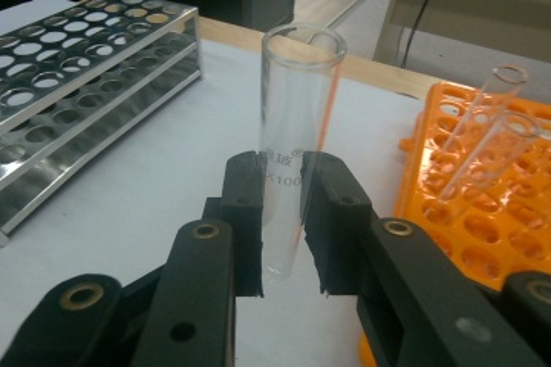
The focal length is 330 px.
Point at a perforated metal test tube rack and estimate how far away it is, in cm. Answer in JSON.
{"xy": [45, 92], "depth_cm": 20.9}
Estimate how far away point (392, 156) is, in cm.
28.7
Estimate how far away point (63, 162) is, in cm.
24.3
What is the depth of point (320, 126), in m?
0.07
